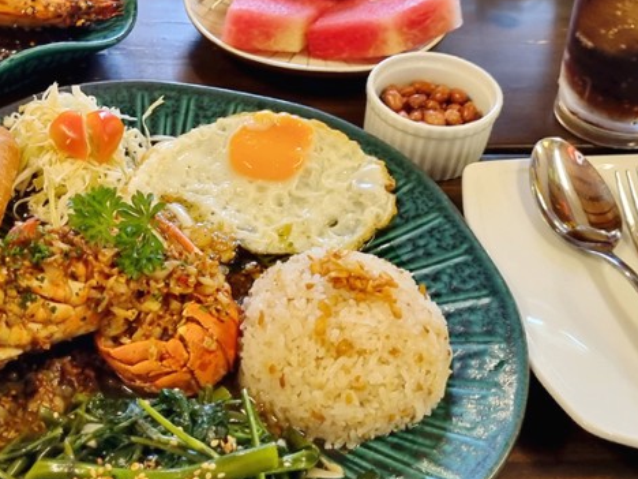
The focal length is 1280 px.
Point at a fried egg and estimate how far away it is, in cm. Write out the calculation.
Location: (271, 182)
Edge pixels: (143, 163), (394, 201)
Apparent size = sqrt((394 - 143)^2 + (201 - 163)^2) = 254 px
True size: about 11.7 cm
Depth = focal length * true size / apparent size = 1280 * 11.7 / 254 = 59.0 cm
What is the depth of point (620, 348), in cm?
51.8
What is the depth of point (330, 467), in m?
0.488
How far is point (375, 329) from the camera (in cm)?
50.2
